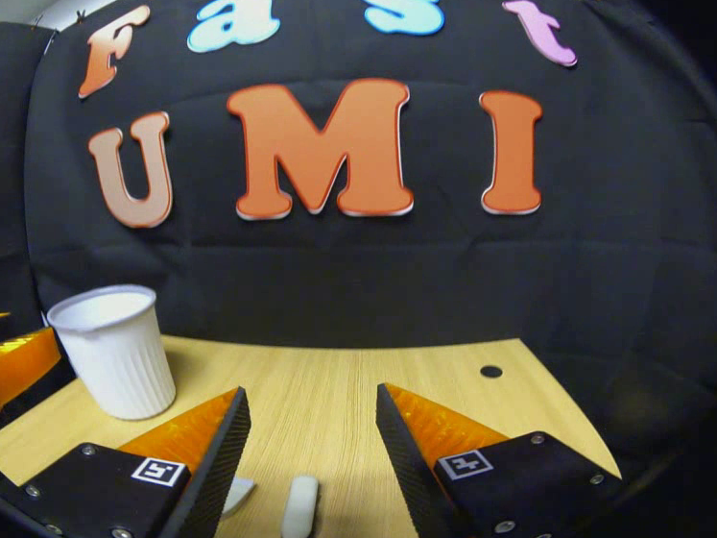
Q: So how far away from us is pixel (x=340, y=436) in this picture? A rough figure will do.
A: Approx. 424 mm.
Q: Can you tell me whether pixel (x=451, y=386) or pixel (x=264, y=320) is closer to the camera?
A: Pixel (x=451, y=386).
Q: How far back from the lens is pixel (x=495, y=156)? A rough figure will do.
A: Approx. 551 mm.
